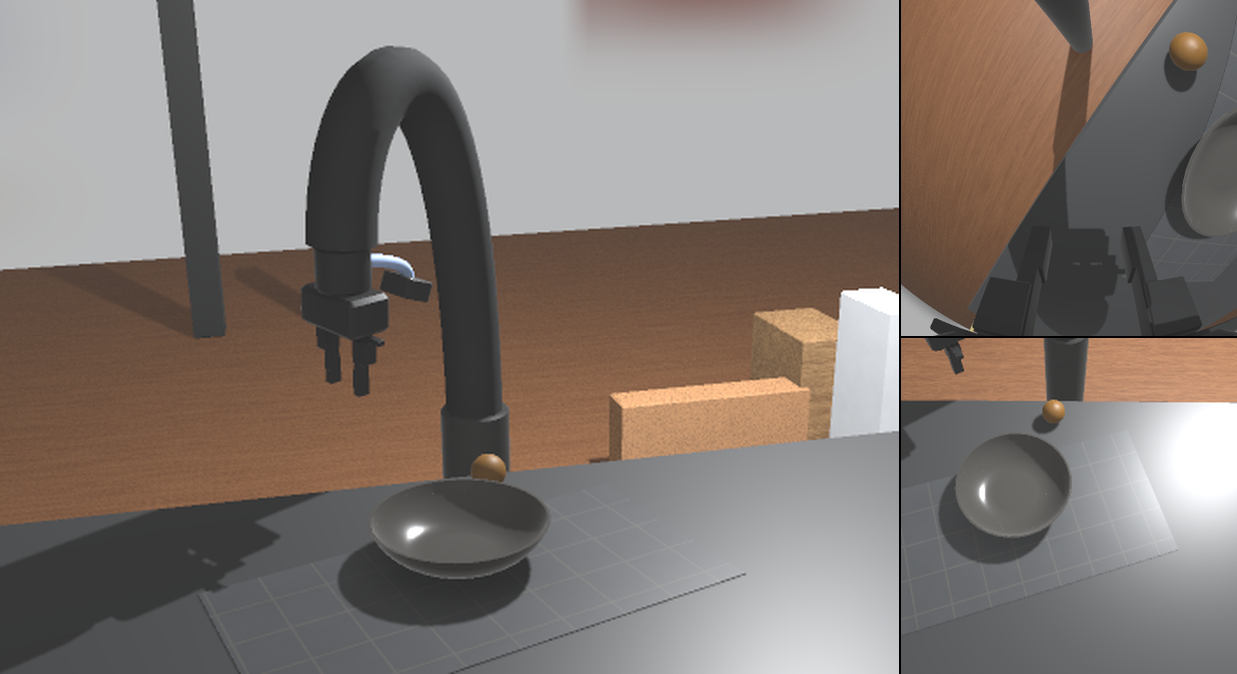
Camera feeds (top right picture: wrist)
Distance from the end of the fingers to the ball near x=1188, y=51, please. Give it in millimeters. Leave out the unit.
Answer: 170
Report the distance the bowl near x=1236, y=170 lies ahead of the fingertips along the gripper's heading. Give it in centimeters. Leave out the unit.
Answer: 11.2
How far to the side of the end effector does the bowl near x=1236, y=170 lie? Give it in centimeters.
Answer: right 20.6
